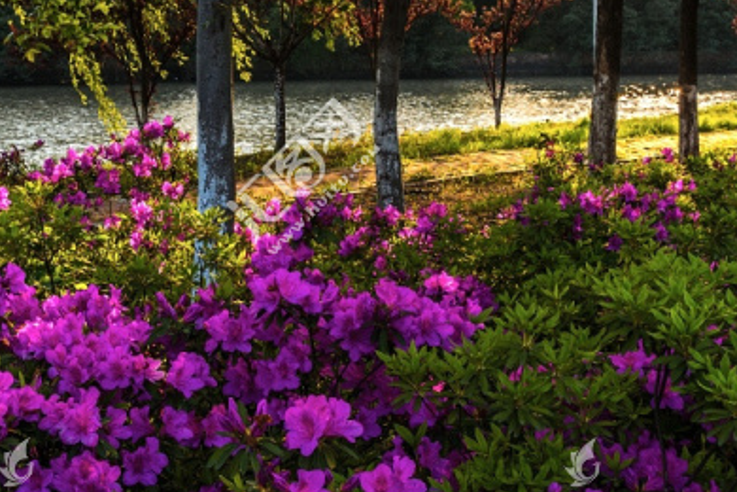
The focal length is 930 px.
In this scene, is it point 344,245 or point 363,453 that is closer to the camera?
point 363,453

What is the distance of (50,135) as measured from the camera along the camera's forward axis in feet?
82.3

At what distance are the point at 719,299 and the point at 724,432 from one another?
24.0 inches

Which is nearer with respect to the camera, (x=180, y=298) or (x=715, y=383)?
(x=715, y=383)

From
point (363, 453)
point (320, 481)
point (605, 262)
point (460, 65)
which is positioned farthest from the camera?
point (460, 65)

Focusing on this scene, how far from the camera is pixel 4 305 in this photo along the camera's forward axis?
10.3ft

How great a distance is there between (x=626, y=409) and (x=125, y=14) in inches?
462

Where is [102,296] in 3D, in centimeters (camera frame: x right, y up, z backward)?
(-89, -17, -308)

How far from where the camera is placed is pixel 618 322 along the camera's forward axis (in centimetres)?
303

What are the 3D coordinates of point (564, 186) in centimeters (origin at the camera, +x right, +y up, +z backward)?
(108, 34, -529)

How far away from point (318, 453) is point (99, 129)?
83.8 feet

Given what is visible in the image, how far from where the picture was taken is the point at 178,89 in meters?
39.8

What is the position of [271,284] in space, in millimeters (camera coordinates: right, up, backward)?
(-311, -119, -2940)

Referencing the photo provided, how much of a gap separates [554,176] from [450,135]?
540 inches

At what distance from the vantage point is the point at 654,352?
2.99 metres

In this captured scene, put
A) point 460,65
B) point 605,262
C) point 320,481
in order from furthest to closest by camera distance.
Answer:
point 460,65 > point 605,262 > point 320,481

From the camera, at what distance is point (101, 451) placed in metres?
2.54

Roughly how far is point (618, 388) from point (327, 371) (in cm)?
91

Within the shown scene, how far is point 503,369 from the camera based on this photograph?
281 cm

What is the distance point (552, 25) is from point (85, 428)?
57.1 meters

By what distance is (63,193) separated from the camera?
5868mm

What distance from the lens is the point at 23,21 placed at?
6362mm

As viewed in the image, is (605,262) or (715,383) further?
(605,262)
